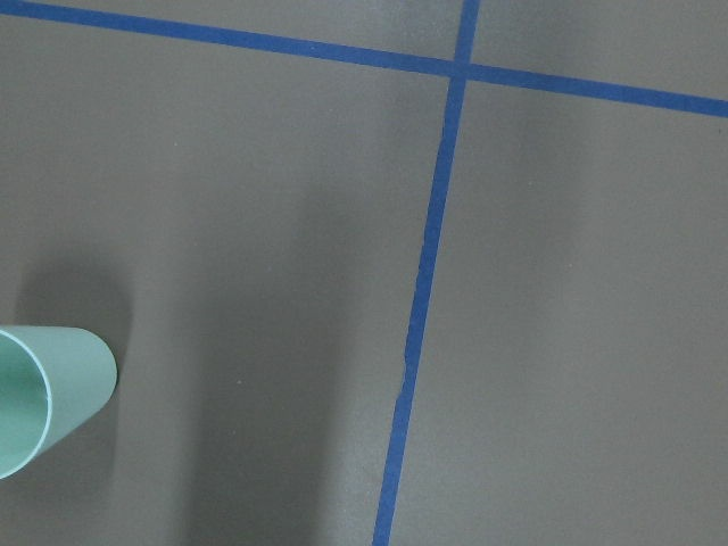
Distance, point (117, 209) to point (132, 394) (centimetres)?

Roughly 11.8 cm.

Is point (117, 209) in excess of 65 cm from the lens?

No.

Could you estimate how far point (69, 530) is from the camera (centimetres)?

Roughly 33.8 cm.

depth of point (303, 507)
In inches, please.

Roughly 13.0 in.

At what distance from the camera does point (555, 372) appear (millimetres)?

Roughly 324 mm.

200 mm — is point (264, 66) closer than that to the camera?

No.

